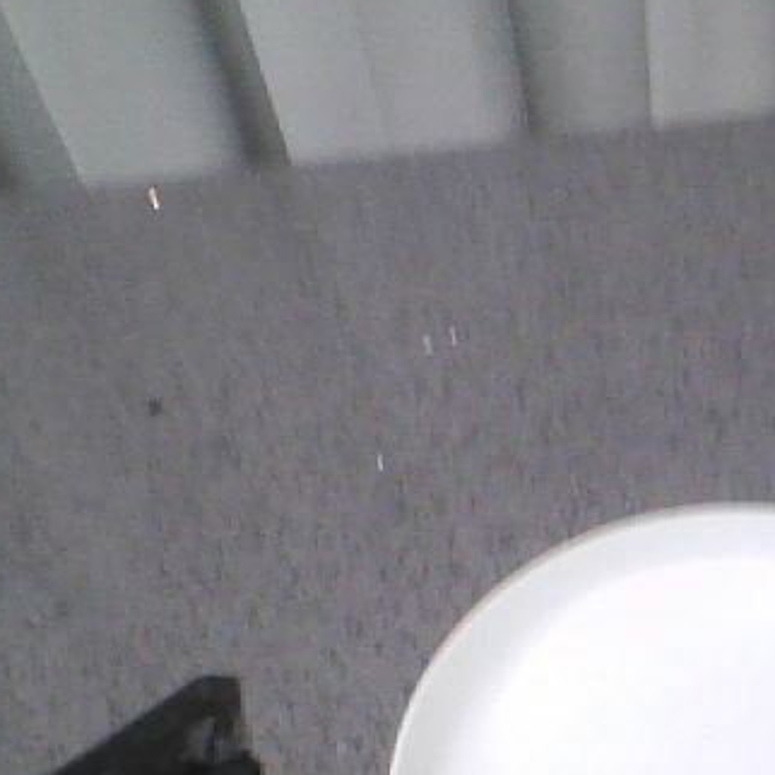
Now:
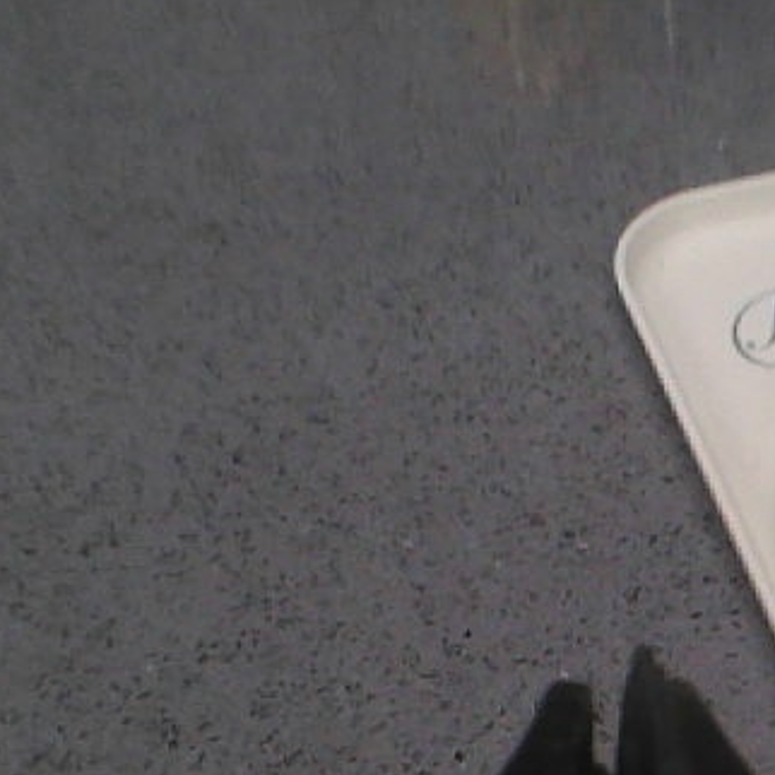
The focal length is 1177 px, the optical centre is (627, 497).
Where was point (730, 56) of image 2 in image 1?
out of view
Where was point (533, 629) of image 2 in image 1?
out of view
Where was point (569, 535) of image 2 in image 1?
out of view
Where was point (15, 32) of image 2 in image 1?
[556, 233]
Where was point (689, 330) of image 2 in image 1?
out of view
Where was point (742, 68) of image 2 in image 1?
out of view
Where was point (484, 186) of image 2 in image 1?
out of view
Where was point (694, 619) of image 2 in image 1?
out of view
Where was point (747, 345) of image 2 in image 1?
out of view
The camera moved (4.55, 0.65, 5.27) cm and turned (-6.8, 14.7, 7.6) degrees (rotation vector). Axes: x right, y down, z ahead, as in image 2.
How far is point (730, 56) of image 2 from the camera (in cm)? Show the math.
In image 1: out of view, so can't triangulate
Estimated depth ≈ 45.1 cm
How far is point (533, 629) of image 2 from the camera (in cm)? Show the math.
In image 1: out of view, so can't triangulate
Estimated depth ≈ 28.0 cm
